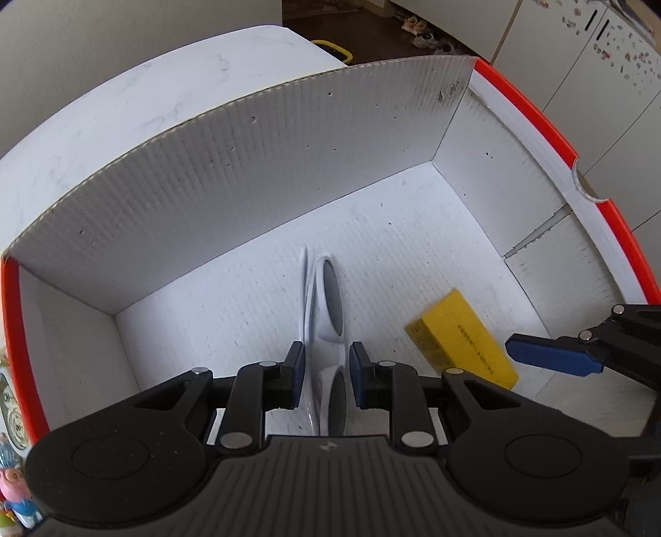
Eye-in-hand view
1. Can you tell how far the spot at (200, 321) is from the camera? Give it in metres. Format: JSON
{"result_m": 0.180}
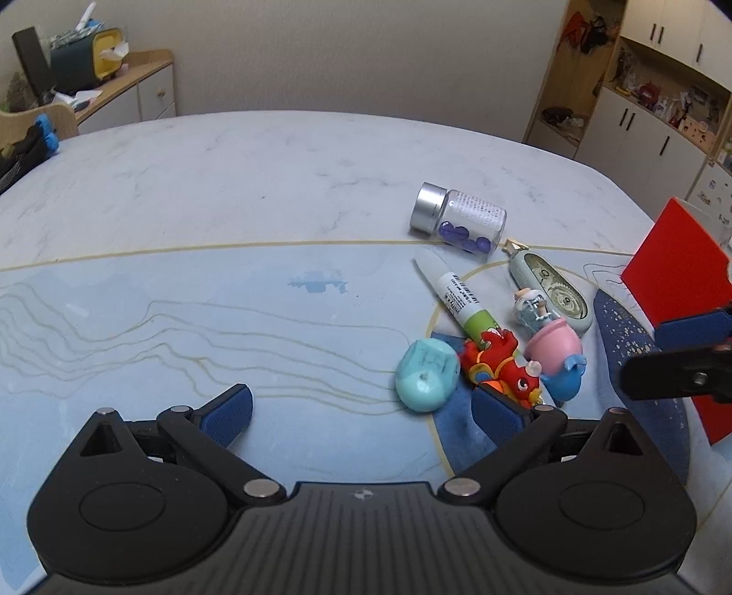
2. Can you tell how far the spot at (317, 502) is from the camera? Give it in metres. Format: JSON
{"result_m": 0.057}
